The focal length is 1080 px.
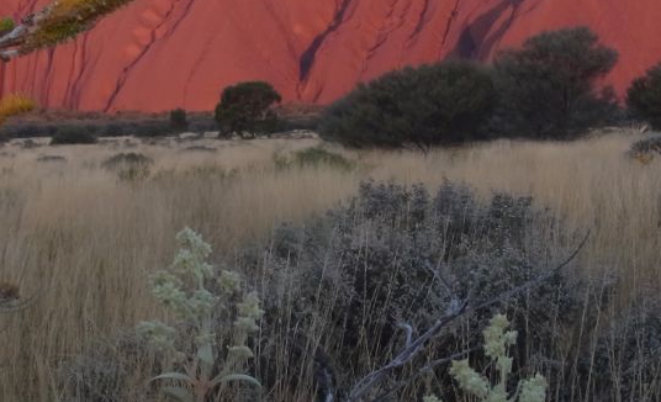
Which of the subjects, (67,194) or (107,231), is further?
(67,194)

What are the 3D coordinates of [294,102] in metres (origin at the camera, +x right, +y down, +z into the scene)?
(-1.87, -5.05, 55.38)

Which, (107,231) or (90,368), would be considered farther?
(107,231)

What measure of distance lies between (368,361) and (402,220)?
2.34 meters

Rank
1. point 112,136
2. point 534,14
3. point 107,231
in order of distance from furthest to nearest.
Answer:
point 534,14 > point 112,136 > point 107,231

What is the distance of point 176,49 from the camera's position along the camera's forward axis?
57.5 metres

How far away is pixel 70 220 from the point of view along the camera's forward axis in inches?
298

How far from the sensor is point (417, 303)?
4.44 meters

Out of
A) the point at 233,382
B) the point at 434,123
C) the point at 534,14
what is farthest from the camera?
the point at 534,14

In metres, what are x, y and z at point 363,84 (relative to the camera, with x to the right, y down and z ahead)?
(0.66, -2.35, 21.74)

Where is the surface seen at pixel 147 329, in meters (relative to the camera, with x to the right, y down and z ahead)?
(-0.26, 0.18, 1.54)

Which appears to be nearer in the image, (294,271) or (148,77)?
(294,271)

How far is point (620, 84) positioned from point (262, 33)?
18880 millimetres

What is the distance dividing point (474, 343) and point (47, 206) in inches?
199

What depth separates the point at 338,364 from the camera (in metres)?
4.10

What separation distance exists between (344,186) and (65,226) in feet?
9.10

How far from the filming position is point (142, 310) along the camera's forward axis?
172 inches

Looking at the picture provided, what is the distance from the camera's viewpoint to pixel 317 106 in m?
53.8

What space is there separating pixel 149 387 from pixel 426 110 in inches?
646

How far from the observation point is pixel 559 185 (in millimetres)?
8411

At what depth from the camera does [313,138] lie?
1091 inches

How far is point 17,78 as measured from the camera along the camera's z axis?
63.1 m

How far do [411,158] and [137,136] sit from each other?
26.3 meters
